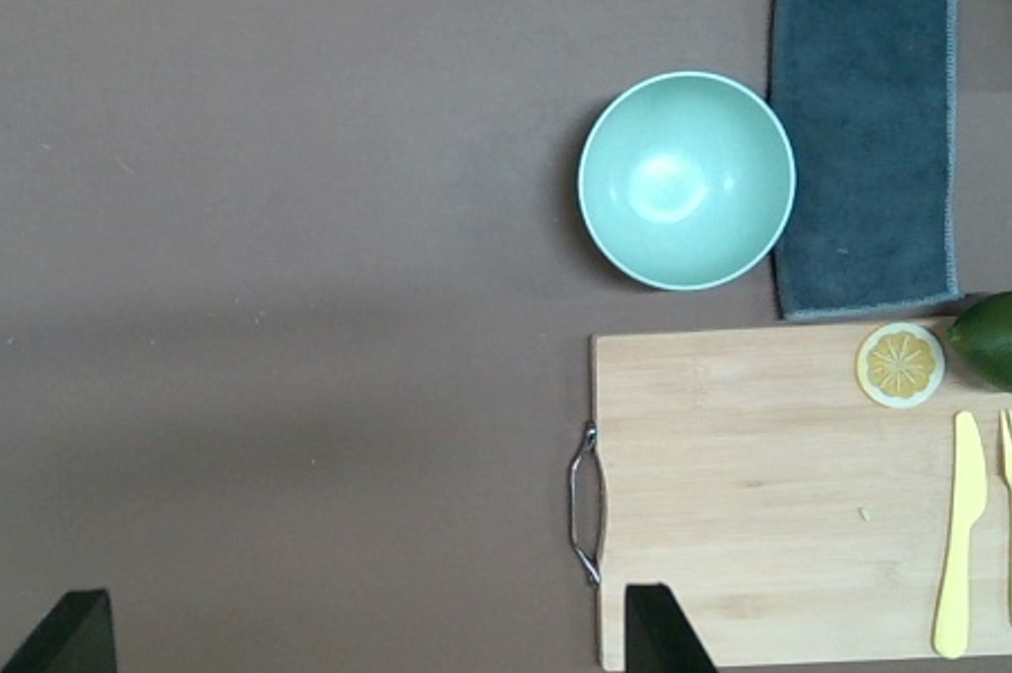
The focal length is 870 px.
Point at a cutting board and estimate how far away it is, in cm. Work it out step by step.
Location: (826, 494)
Endpoints: (832, 326), (843, 661)
Apparent size = √((843 - 832)² + (661 - 326)²) = 335 px
True size ≈ 23.5 cm
Depth = focal length · true size / apparent size = 870 · 23.5 / 335 = 61.0 cm
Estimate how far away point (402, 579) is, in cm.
60.6
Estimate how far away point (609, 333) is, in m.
0.590
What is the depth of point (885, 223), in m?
0.580
